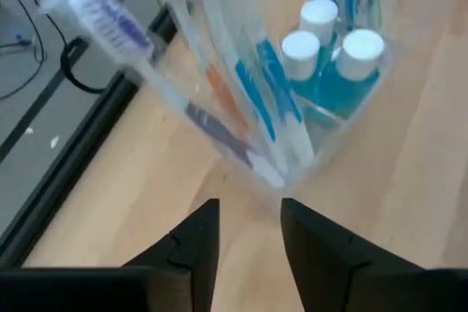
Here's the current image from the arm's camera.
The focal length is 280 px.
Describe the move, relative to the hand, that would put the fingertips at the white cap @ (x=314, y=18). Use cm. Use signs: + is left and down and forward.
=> -4.5, -7.8, +9.4
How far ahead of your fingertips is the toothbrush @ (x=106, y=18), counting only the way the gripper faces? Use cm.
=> 1.7
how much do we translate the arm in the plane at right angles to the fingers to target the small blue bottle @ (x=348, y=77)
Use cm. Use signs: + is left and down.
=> -6.8, -4.4
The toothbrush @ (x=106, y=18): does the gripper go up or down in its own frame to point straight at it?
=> up
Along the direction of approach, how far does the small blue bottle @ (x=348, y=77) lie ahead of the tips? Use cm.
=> 8.4
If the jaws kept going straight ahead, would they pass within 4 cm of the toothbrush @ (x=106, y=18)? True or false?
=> False
